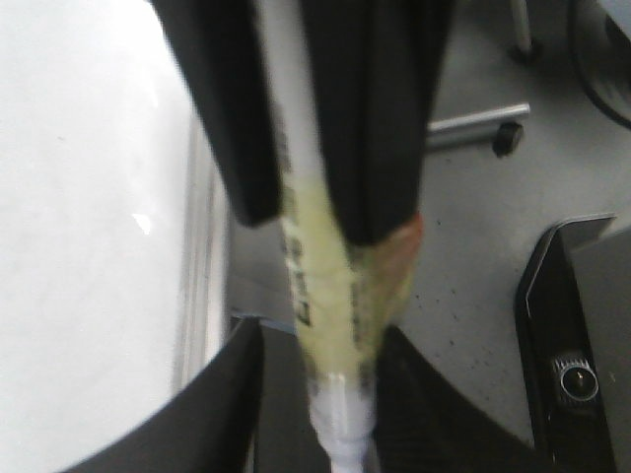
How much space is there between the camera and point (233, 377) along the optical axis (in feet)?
0.277

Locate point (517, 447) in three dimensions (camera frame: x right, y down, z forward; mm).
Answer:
(27, 32, 67)

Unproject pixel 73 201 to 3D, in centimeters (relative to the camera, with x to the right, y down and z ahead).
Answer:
(-9.7, -0.6, 19.6)

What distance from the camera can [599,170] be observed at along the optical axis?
100.6 centimetres

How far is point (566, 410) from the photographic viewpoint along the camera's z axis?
0.774 m

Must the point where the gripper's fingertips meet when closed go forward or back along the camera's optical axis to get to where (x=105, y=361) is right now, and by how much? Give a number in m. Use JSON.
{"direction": "forward", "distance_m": 0.068}

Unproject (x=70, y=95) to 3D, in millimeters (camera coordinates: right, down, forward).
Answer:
(-104, -52, 208)

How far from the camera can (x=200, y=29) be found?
77mm

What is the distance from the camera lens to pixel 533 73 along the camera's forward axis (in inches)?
43.76

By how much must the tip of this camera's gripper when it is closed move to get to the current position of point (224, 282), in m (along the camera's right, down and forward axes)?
(-0.039, -0.005, 0.091)

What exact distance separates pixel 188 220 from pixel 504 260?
906mm

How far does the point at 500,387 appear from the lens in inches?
36.51

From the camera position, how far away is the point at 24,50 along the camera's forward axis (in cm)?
20.4

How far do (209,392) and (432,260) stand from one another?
39.71 inches

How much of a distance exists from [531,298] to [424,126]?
879 millimetres

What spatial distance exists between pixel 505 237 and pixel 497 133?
0.778 feet

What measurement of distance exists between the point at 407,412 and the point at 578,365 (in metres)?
0.786

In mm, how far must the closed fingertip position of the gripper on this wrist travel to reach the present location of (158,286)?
106

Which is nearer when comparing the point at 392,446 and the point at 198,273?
the point at 392,446

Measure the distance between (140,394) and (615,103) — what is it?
1.143 metres

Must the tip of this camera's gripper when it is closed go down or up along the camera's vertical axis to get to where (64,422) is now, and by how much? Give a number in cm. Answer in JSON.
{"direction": "down", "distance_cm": 3.9}

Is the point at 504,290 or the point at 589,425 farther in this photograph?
the point at 504,290

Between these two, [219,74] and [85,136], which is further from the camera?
[85,136]

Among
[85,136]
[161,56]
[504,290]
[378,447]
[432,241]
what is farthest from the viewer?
[432,241]

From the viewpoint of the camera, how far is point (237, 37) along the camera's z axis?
80 millimetres

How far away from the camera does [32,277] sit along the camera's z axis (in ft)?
0.594

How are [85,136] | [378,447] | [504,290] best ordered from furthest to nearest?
[504,290], [85,136], [378,447]
